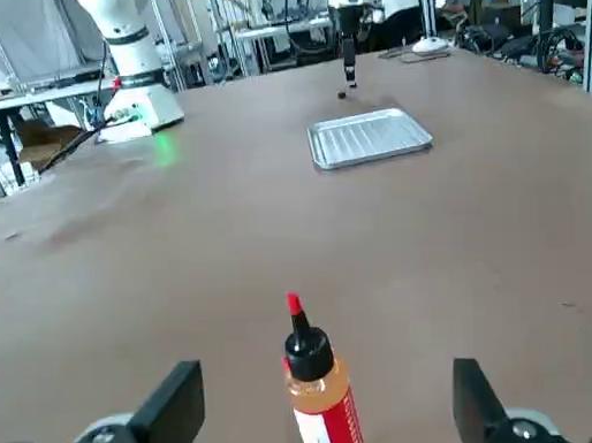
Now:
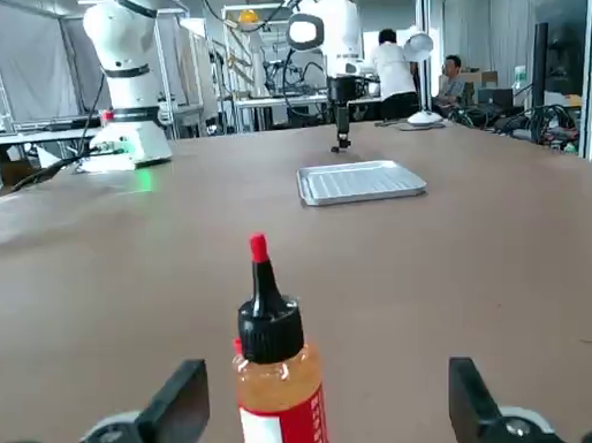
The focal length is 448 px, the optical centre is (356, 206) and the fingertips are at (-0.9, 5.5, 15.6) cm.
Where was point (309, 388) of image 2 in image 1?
[341, 393]
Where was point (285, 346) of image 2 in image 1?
[320, 369]
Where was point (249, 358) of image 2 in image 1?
[296, 377]
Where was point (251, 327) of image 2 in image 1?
[295, 359]
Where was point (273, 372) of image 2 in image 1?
[314, 386]
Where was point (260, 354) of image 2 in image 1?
[304, 376]
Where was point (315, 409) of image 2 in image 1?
[346, 403]
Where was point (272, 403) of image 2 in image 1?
[316, 406]
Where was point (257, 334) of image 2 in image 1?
[300, 364]
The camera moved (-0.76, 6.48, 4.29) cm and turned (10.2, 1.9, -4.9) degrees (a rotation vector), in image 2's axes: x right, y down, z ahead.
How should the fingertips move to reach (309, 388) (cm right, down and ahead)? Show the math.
Same point in image 1: (341, 393)
Lens distortion: small
Without the rotation = (341, 393) rotated by (-10.2, -1.9, 4.9) degrees = (303, 493)
Shift in y = 493 - 388 = 105 px
Pixels from centre = 493 - 206 = 287 px
Depth = (focal length × move down - pixels from centre × move ahead) / shift = (448 × 6.48 - 287 × 4.29) / 105 = (2903.04 - 1231.23) / 105 = 1671.81 / 105 = 15.9 cm
Right of the camera = (x - centre x) × depth / focal length = (309 - 356) × 15.9 / 448 = -1.7 cm
Down from the camera = (y - centre y) × depth / focal length = (388 - 206) × 15.9 / 448 = 6.5 cm
Offset = (right, down, depth) - fingertips = (-1.7, 6.5, 15.9) - (-0.9, 5.5, 15.6) = (-0.8, 1.0, 0.3) cm
Would closing now pinch that exact spot? maybe
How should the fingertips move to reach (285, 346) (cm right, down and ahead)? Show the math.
Same point in image 1: (320, 369)
Lens distortion: small
Without the rotation = (320, 369) rotated by (-10.2, -1.9, 4.9) degrees = (283, 463)
Shift in y = 463 - 346 = 117 px
Pixels from centre = 463 - 206 = 257 px
Depth = (focal length × move down - pixels from centre × move ahead) / shift = (448 × 6.48 - 257 × 4.29) / 117 = (2903.04 - 1102.53) / 117 = 1800.51 / 117 = 15.4 cm
Right of the camera = (x - centre x) × depth / focal length = (285 - 356) × 15.4 / 448 = -2.4 cm
Down from the camera = (y - centre y) × depth / focal length = (346 - 206) × 15.4 / 448 = 4.8 cm
Offset = (right, down, depth) - fingertips = (-2.4, 4.8, 15.4) - (-0.9, 5.5, 15.6) = (-1.5, -0.7, -0.2) cm
Would closing now pinch that exact spot? yes
